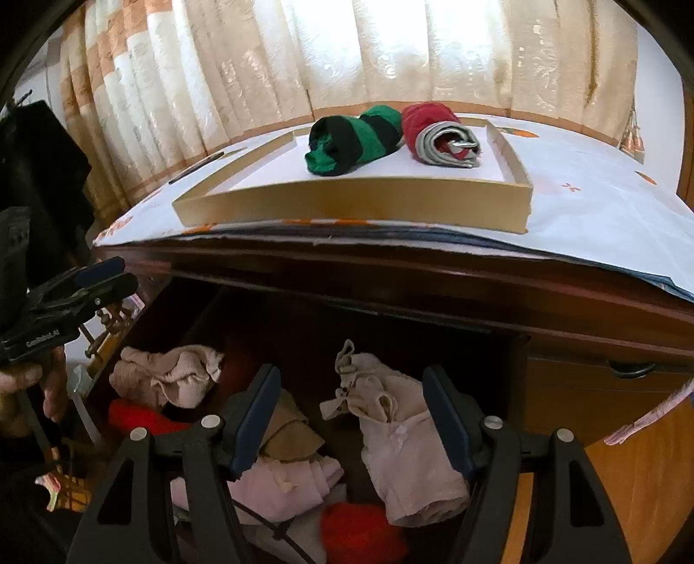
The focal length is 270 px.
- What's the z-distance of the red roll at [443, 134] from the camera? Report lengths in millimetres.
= 182
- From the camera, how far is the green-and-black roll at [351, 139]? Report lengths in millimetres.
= 211
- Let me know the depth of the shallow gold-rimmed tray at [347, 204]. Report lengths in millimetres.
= 148
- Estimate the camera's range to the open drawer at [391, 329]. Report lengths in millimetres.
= 284
